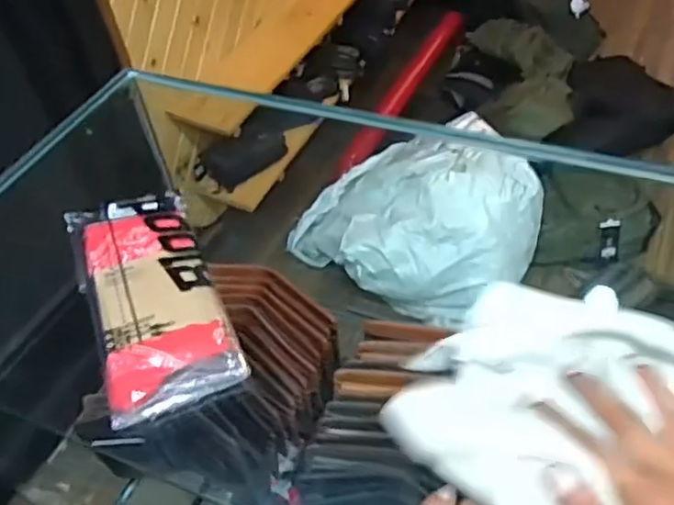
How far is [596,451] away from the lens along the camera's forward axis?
349 mm

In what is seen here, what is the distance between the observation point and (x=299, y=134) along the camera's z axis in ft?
6.050

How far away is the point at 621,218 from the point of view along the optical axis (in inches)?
72.24

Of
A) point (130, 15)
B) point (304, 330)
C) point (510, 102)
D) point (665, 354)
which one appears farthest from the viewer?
point (510, 102)

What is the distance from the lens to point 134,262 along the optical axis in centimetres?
49.7

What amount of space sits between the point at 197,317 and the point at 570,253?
1.630 metres

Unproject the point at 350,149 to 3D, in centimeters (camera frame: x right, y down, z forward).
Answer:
(4.2, -32.3, 199.6)

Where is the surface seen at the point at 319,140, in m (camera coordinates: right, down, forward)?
(-0.055, -0.344, 1.966)

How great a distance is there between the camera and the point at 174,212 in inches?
20.64

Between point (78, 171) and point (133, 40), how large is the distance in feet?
1.051

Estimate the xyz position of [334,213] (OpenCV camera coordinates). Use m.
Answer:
(-0.007, -0.115, 1.879)

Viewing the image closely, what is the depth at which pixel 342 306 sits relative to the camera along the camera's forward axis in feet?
6.590

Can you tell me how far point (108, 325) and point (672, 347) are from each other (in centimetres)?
37.9

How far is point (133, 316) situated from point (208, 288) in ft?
0.190

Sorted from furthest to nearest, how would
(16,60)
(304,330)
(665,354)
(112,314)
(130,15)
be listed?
(130,15)
(16,60)
(304,330)
(112,314)
(665,354)

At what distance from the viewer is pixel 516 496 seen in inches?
13.13

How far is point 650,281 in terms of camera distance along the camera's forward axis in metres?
1.854

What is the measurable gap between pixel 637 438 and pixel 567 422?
3.7 centimetres

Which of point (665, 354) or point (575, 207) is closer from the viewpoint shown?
point (665, 354)

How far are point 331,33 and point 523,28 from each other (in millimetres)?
670

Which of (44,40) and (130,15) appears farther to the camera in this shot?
(130,15)

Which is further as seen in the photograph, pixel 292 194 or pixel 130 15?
pixel 292 194

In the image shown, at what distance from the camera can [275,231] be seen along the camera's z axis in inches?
78.64
